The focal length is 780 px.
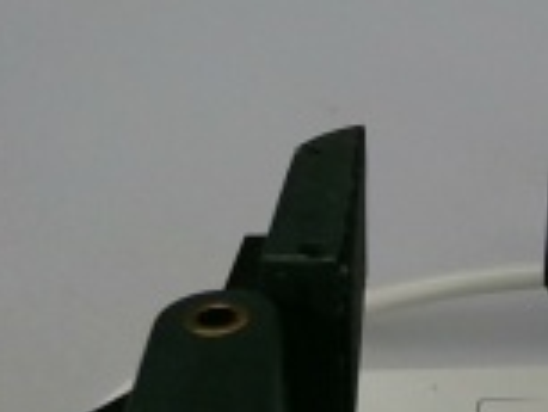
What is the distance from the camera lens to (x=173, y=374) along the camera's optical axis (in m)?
0.065

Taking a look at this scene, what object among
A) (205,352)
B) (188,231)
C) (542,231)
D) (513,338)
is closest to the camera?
(205,352)

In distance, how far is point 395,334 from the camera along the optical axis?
0.216 metres

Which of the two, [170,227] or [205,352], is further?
[170,227]

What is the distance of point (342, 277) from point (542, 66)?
231 mm

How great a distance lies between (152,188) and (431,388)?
0.453 ft

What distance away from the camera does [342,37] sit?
0.317m

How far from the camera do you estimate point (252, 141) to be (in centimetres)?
28.5

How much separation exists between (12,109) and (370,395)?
0.215 metres

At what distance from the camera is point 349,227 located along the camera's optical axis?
81 mm

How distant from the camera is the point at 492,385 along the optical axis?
0.170 m

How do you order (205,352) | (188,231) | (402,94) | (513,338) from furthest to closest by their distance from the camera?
(402,94) > (188,231) > (513,338) > (205,352)

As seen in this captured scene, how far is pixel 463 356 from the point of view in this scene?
20.6 cm

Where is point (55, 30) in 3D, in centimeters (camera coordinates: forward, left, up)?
(36.8, 9.8, 8.1)

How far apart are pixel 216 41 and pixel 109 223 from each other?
0.336ft

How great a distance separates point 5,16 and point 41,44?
0.040 m

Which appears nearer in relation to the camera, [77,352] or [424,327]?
[424,327]

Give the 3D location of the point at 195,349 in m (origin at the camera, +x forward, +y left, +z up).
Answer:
(0.068, 0.006, -0.012)

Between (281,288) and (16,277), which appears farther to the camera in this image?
(16,277)

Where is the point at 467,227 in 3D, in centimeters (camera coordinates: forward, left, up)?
(23.4, -5.9, -0.7)

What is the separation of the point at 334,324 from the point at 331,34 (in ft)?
0.853

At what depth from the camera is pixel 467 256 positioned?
22.7 centimetres

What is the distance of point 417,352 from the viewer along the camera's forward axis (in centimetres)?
21.0
